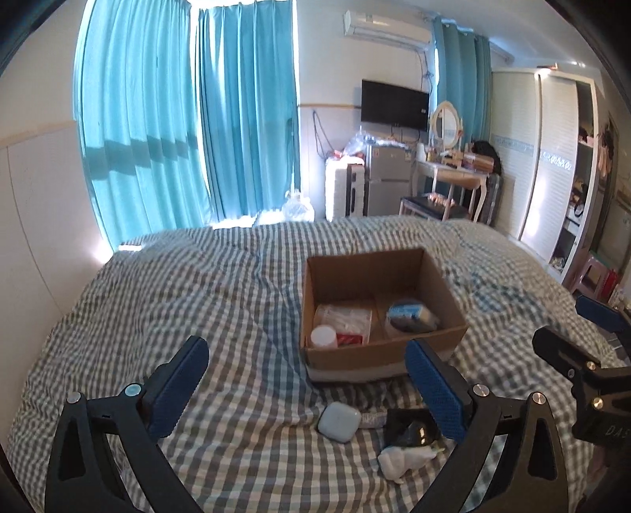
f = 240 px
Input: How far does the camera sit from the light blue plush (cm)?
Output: Not in the image
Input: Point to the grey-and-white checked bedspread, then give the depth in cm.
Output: (197, 300), 39.9 cm
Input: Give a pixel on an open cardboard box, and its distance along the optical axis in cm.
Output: (378, 311), 42.9 cm
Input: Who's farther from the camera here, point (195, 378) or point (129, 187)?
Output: Point (129, 187)
